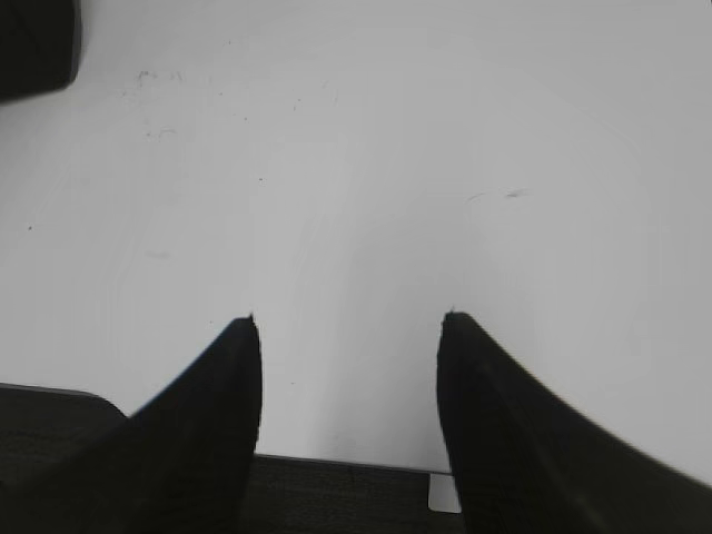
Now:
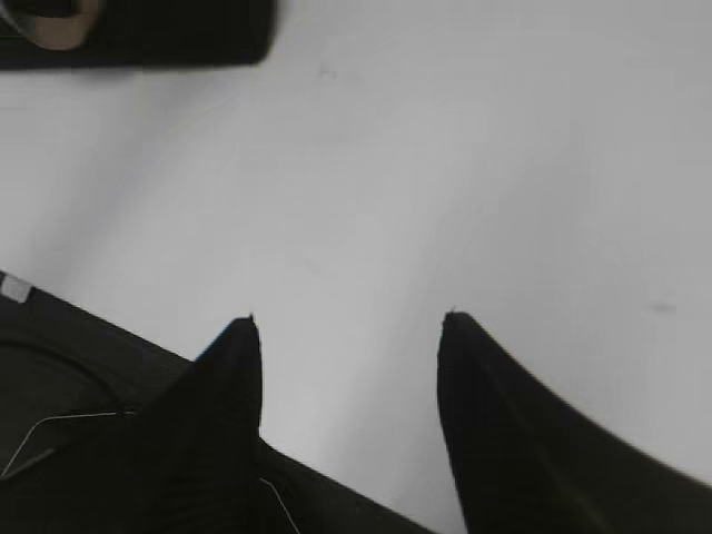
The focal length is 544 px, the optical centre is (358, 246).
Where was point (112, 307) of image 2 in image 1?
out of view
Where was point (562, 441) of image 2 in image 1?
on the gripper
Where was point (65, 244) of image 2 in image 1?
out of view
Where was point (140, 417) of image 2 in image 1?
on the gripper
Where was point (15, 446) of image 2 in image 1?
out of view
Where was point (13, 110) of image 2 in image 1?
out of view
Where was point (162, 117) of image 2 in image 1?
out of view
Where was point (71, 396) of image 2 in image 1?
out of view
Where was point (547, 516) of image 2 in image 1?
on the gripper
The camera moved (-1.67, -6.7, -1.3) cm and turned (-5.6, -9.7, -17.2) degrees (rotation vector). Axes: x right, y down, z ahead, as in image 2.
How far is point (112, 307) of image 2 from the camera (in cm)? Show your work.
Match in image 1: out of view, so can't triangulate
Depth by eye ~ 38.4 cm
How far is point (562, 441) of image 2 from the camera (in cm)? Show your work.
Match in image 1: it moves with the camera, so can't triangulate
Depth by eye ~ 7.4 cm
